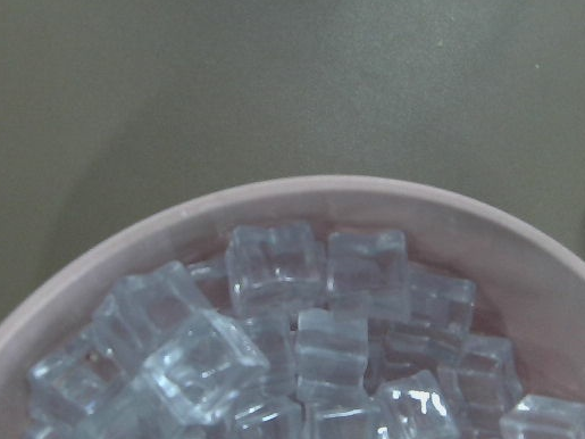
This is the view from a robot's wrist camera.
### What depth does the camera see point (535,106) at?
24.0 cm

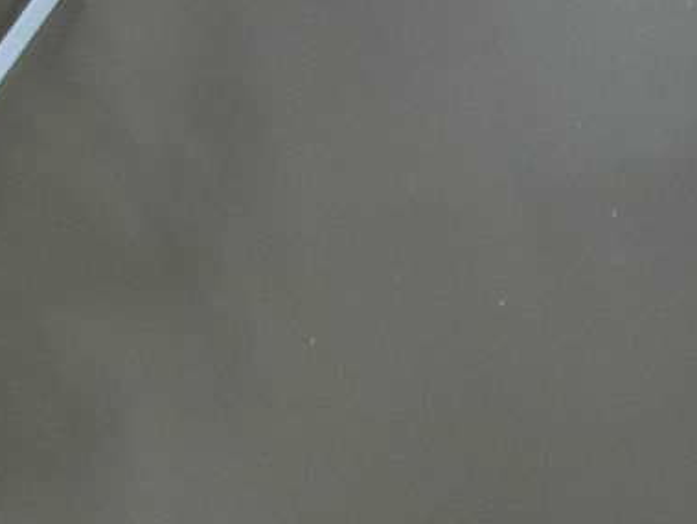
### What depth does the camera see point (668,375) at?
36.1 cm

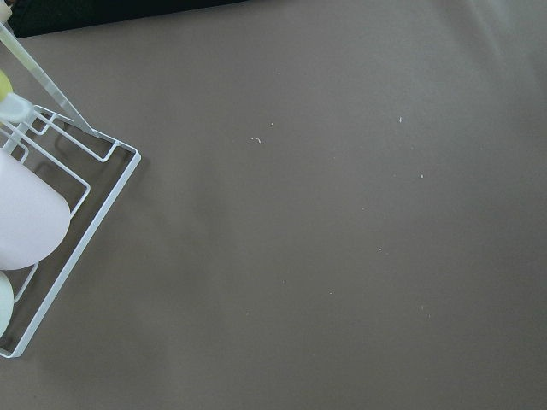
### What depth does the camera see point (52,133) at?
43.0 cm

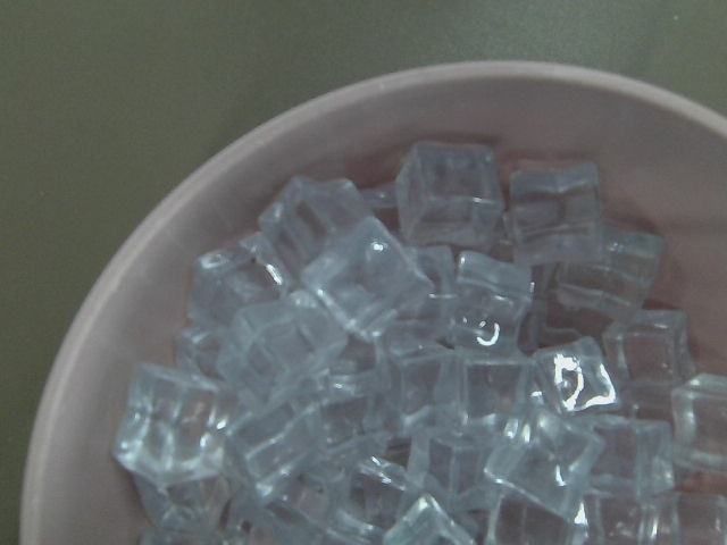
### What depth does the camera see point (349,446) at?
15.6 cm

